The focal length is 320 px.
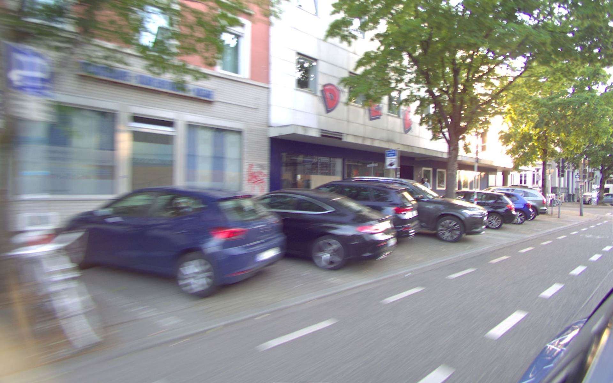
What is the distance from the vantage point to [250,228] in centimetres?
442

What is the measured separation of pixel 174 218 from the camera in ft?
14.8

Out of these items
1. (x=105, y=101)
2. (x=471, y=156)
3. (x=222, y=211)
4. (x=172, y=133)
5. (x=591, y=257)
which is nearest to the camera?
(x=222, y=211)

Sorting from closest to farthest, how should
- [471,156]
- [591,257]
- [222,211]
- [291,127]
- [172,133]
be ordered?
[222,211] < [591,257] < [172,133] < [291,127] < [471,156]

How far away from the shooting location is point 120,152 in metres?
8.88

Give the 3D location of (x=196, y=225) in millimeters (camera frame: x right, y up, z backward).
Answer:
(-1450, -499, -4353)

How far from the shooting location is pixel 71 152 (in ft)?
26.8

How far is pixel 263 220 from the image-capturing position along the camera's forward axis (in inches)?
189

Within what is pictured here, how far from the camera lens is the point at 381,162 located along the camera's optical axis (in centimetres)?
1826

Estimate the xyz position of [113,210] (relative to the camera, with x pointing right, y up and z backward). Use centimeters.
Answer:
(-303, -35, -508)

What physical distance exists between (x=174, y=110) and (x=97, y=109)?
205cm

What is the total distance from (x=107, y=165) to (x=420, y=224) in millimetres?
8709

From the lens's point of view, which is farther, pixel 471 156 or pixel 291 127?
pixel 471 156

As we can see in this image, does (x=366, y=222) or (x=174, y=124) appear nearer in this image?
(x=366, y=222)

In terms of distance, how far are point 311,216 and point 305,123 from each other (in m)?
7.70

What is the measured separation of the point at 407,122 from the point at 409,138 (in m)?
0.89

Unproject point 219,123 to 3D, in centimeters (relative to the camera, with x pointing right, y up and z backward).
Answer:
(-283, 211, -1080)

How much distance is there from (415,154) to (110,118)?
48.4ft

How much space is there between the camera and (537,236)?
1079 cm

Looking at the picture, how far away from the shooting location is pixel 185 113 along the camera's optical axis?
10.1 metres

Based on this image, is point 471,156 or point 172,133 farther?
point 471,156

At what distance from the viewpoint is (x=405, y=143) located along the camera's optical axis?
15129mm

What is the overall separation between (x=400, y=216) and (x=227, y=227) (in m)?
4.81
